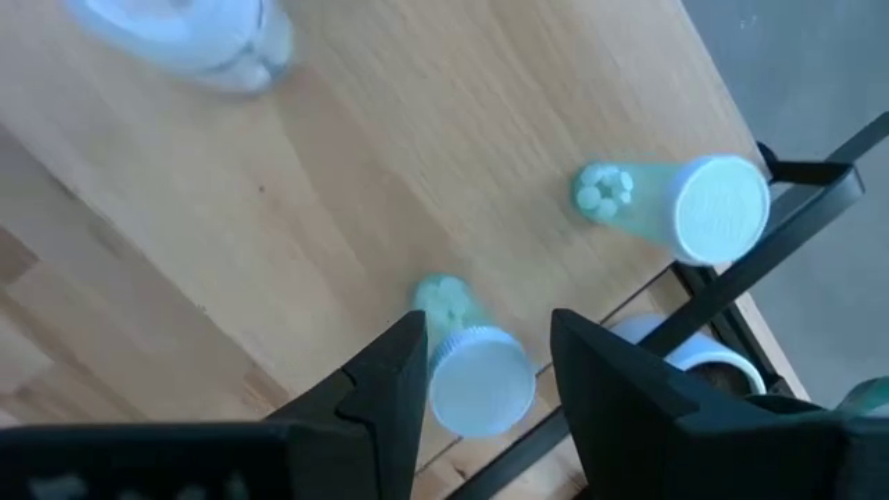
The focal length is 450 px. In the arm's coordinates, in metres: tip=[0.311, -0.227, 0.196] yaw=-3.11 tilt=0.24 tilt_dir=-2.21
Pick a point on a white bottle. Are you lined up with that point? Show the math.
White bottle: at (217, 40)
Going straight down, the gripper lands at: (496, 326)
Error right in the picture ~ -0.058 m
Error up in the picture ~ 0.062 m
Picture right, in the arm's axes = (cos(yaw), sin(yaw)) = (cos(-3.11), sin(-3.11)) = (-1.000, -0.032)
Picture up, in the arm's axes = (-sin(yaw), cos(yaw)) = (0.032, -1.000)
Move = error right * picture right + error up * picture up = -0.058 * (-1.000, -0.032) + 0.062 * (0.032, -1.000) = (0.060, -0.060) m
New position = tip + move = (0.311, -0.227) + (0.060, -0.060) = (0.371, -0.287) m
Length of the move = sqrt(0.060**2 + (-0.060)**2) = 0.085 m
Lined up (within 0.02 m)? 0.085 >= 0.02, so no
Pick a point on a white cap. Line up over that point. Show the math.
White cap: at (717, 202)
Going straight down, the gripper lands at: (496, 326)
Error right in the picture ~ 0.052 m
Error up in the picture ~ 0.029 m
Picture right, in the arm's axes = (cos(yaw), sin(yaw)) = (cos(-3.11), sin(-3.11)) = (-1.000, -0.032)
Picture up, in the arm's axes = (-sin(yaw), cos(yaw)) = (0.032, -1.000)
Move = error right * picture right + error up * picture up = 0.052 * (-1.000, -0.032) + 0.029 * (0.032, -1.000) = (-0.051, -0.031) m
New position = tip + move = (0.311, -0.227) + (-0.051, -0.031) = (0.260, -0.258) m
Length of the move = sqrt((-0.051)**2 + (-0.031)**2) = 0.060 m
Lined up before moving (within 0.02 m)? 0.060 >= 0.02, so no
